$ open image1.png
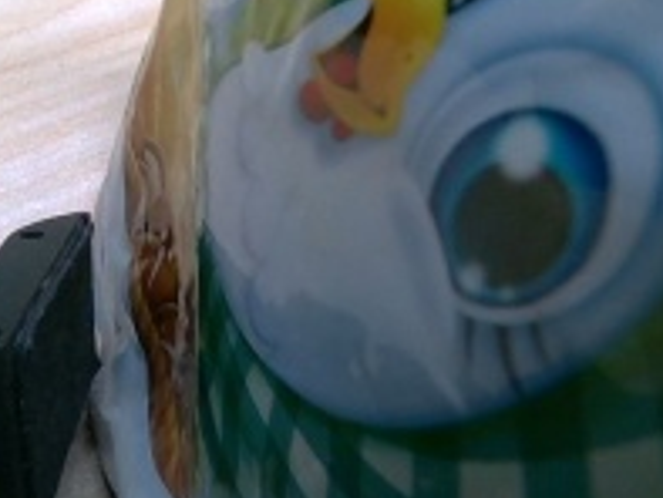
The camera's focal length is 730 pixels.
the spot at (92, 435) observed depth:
96 mm
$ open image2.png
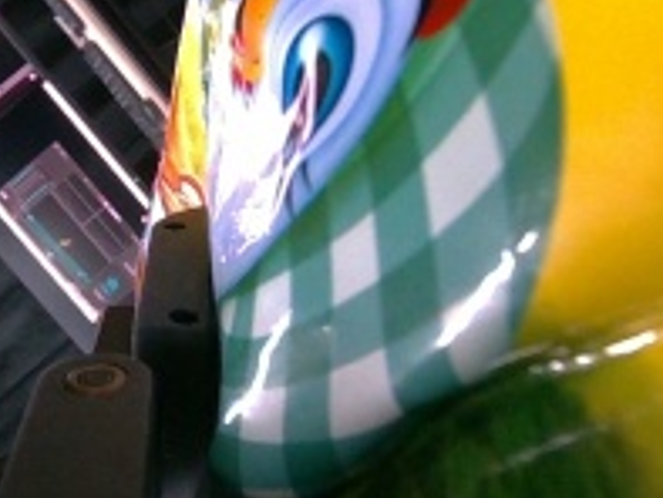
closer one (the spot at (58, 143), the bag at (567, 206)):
The bag at (567, 206)
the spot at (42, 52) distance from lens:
2014 mm
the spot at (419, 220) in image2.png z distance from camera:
66 mm
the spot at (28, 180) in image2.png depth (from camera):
1674 mm
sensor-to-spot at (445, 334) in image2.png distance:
62 mm
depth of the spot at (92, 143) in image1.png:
137 mm
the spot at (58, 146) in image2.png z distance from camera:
1676 mm
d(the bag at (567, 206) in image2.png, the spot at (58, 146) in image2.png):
1767 mm
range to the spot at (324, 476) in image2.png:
74 mm
